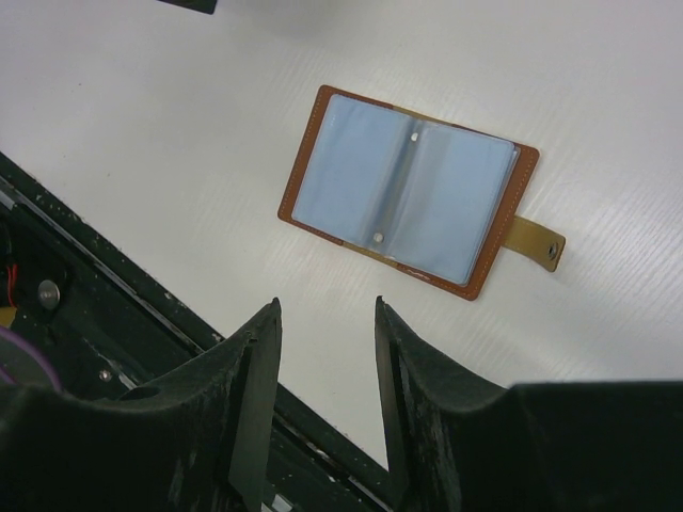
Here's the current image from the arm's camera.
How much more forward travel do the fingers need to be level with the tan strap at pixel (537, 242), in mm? 91 mm
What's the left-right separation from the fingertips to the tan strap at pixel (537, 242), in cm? Right 12.5 cm
